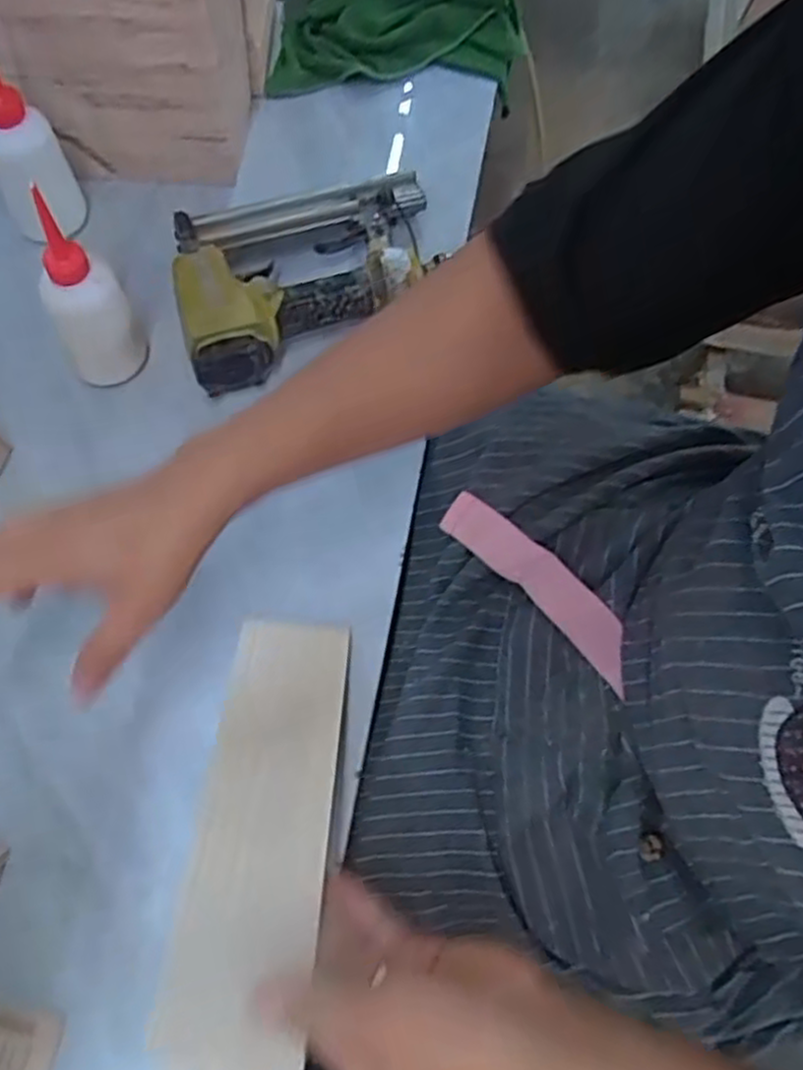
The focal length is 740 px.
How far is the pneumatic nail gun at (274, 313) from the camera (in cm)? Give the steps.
Opposite edges: (176, 305), (439, 258)
Actual size: about 21.6 cm
Size in pixels = sqrt((439 - 176)^2 + (305 - 258)^2) = 267 px
Distance from the camera = focal length * actual size / size in pixels = 740 * 21.6 / 267 = 59.9 cm
